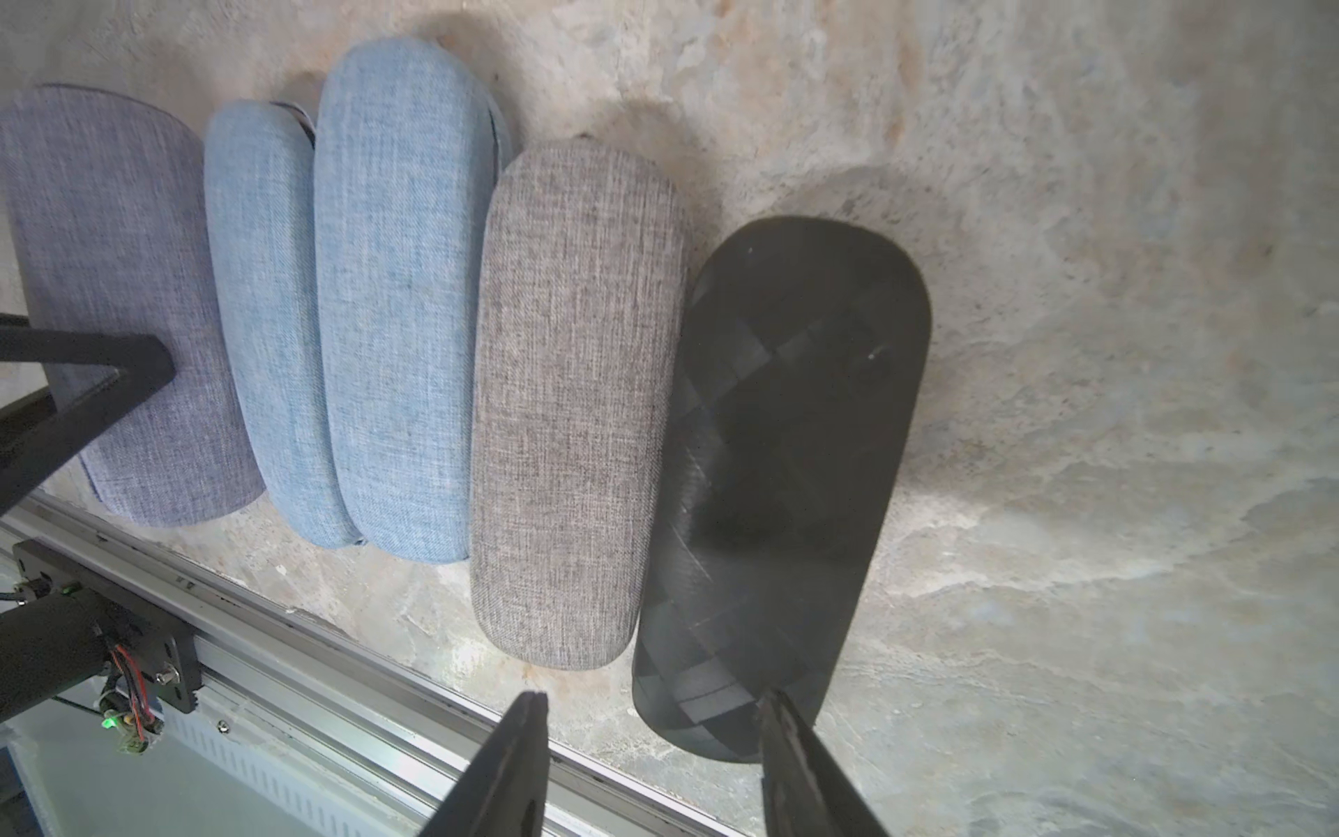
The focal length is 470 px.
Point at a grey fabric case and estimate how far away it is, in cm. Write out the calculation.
Position in the image: (583, 277)
Edge pixels: (536, 663), (599, 144)
Size in pixels = √((599 - 536)² + (663 - 144)²) = 523 px
Actual size ≈ 15.2 cm
Distance = focal length · actual size / size in pixels = 470 · 15.2 / 523 = 13.7 cm
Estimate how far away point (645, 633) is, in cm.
14.8
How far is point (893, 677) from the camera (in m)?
0.158
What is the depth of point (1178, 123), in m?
0.103
